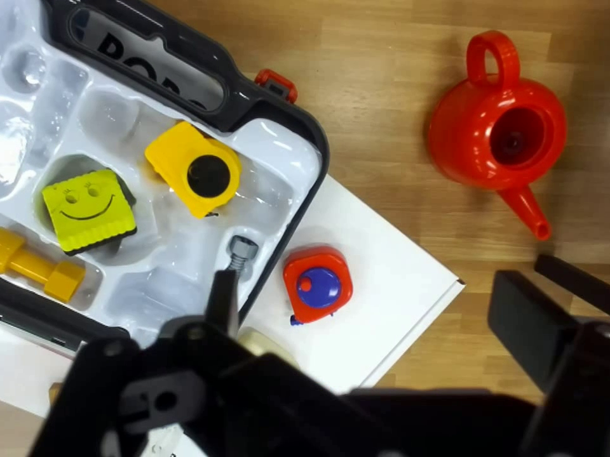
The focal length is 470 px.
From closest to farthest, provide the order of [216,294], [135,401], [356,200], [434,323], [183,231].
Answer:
1. [135,401]
2. [216,294]
3. [183,231]
4. [356,200]
5. [434,323]

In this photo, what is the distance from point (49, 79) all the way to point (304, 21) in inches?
10.09

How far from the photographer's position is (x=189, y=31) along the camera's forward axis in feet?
0.99

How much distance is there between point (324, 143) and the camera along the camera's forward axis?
0.33 metres

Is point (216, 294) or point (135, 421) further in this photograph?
point (216, 294)

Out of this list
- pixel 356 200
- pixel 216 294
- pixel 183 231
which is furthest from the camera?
pixel 356 200

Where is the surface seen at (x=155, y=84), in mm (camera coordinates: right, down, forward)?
(-99, -95, 304)

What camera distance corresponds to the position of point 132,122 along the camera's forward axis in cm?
31.7

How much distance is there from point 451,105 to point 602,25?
184mm

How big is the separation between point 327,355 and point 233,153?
21.2 centimetres

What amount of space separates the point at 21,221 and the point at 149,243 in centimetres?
8.6

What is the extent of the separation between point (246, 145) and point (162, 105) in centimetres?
6.1

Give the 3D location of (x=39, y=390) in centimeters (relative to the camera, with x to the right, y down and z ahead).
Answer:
(-23.3, 14.2, 39.5)

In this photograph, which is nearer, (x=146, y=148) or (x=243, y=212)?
(x=146, y=148)

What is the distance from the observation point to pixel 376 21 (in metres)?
0.46

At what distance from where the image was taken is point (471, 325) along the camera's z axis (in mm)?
570

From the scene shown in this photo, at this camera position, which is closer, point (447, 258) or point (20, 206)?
point (20, 206)

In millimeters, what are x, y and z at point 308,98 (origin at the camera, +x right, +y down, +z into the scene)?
(3, -133, 477)

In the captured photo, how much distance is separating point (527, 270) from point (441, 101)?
0.23m

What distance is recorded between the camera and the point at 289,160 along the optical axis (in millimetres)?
324

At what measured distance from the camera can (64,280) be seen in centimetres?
31.6

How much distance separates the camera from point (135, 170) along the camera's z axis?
0.31m

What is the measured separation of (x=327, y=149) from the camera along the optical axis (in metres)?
0.34
